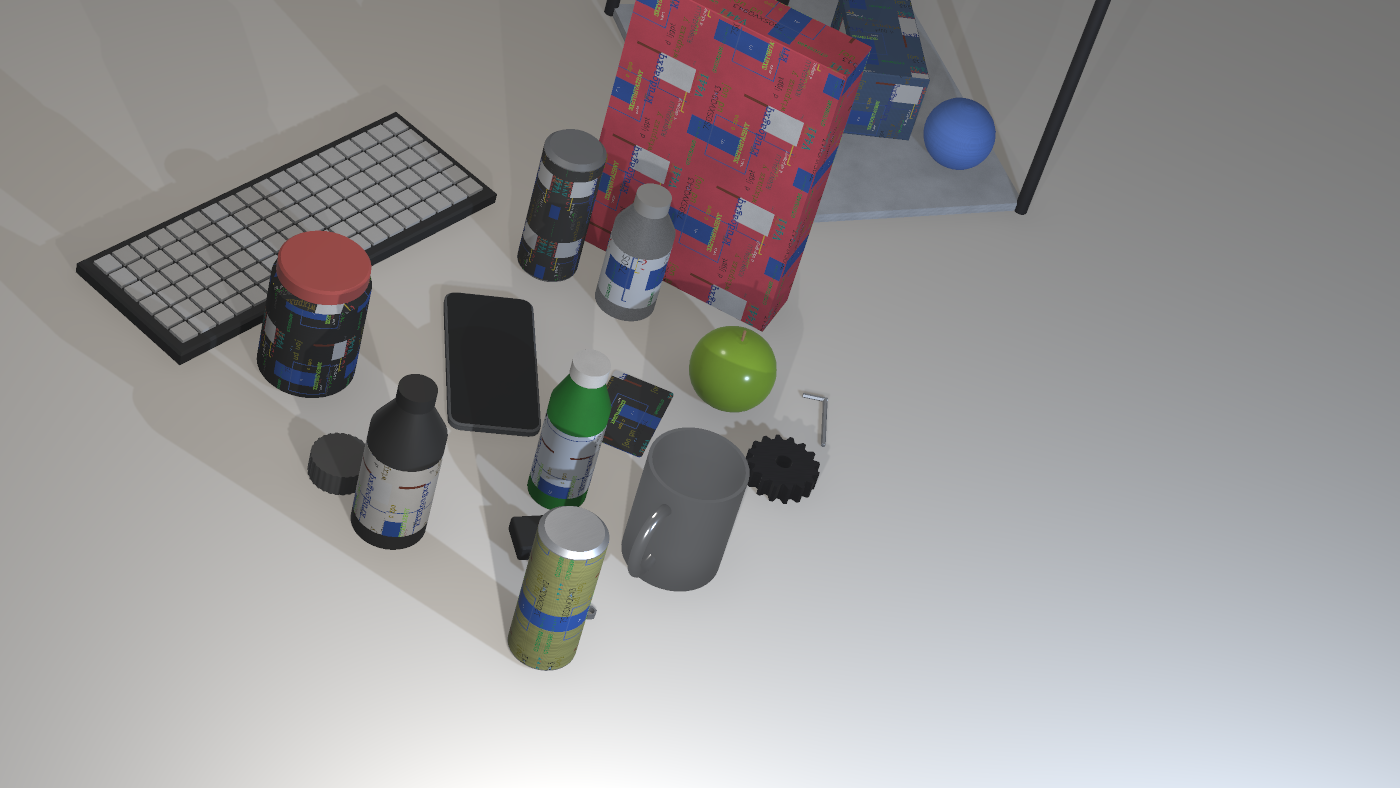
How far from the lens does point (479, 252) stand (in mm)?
2580

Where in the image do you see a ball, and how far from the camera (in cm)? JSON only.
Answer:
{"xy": [959, 133], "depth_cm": 274.5}

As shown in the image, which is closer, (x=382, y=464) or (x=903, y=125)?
(x=382, y=464)

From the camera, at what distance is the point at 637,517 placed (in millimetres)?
2328

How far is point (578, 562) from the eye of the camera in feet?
7.134

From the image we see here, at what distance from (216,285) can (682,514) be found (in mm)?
453

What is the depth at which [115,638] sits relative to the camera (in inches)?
86.35

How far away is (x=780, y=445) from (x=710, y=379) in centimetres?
7.9

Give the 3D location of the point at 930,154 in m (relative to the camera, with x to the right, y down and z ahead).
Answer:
(0.213, -0.221, 2.776)

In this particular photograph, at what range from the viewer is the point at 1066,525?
8.209 ft

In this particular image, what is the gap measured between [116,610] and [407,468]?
238mm

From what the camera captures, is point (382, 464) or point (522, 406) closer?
point (382, 464)

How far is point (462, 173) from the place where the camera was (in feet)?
8.602

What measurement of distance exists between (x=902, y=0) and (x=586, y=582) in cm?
86.4

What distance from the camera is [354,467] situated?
7.675 feet

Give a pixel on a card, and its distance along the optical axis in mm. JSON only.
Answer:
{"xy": [634, 412], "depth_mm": 2481}

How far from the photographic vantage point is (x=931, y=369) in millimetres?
2603

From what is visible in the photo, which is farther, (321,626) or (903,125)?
(903,125)

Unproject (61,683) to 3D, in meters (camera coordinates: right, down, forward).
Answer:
(-0.458, 0.208, 2.153)
